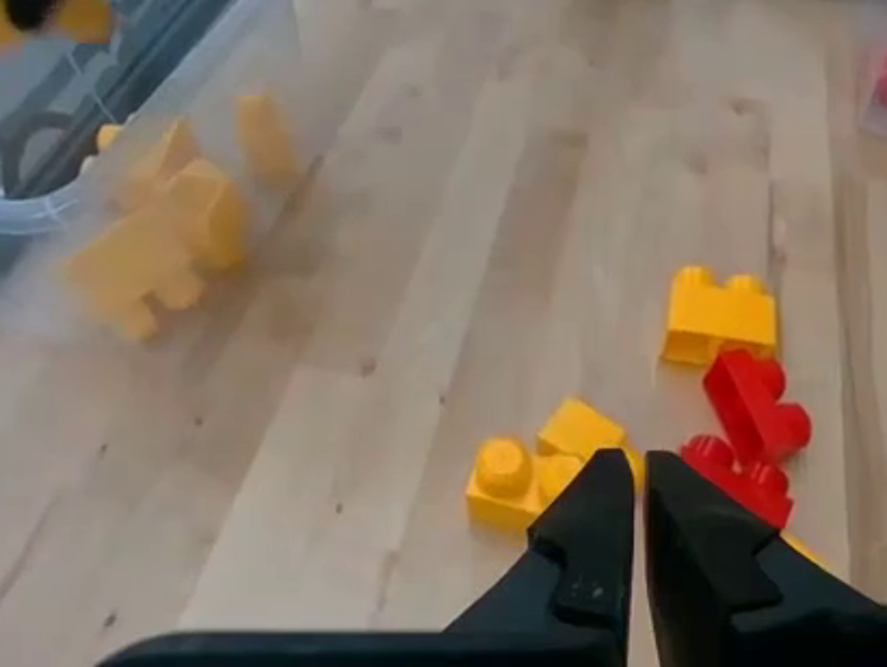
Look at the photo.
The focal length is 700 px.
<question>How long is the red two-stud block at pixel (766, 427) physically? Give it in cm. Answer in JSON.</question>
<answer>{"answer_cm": 6.9}</answer>
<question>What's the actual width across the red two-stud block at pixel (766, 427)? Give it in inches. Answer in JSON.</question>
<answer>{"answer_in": 1.6}</answer>
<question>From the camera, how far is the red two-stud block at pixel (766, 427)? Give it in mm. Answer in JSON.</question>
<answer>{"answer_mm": 382}</answer>
